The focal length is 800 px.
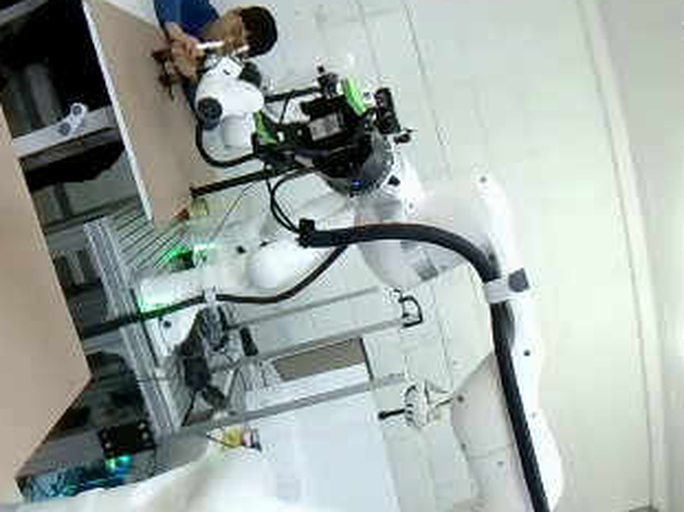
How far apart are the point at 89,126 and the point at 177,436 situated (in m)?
0.811

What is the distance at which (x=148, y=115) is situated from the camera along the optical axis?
78.12 inches

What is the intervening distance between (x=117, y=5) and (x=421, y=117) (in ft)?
5.537

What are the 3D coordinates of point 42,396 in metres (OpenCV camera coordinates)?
(-0.373, 0.173, 0.938)

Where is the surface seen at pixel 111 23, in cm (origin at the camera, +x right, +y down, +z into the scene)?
(-55.6, -59.7, 189.0)

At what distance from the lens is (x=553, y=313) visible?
3.594 metres

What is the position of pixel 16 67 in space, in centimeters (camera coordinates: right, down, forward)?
(-112.7, -70.3, 263.1)

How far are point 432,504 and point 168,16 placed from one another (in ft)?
8.191

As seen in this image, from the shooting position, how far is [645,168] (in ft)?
10.641

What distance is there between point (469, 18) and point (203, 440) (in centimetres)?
221.4

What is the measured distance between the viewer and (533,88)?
11.194ft

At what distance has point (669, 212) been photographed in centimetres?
312.2

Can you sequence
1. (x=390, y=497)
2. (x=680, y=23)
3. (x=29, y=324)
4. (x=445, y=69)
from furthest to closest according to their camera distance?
(x=445, y=69), (x=680, y=23), (x=390, y=497), (x=29, y=324)

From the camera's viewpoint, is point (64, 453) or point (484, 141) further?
point (484, 141)

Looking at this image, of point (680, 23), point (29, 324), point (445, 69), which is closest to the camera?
point (29, 324)

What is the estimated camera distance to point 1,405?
2.704 ft

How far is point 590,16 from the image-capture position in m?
3.333

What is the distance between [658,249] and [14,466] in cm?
304.7

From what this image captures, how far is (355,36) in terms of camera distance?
11.077 feet

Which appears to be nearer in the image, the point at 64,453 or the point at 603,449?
the point at 64,453

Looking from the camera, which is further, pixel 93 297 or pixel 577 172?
pixel 577 172

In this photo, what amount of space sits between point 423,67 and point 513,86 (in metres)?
0.401

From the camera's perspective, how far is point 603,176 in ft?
11.401
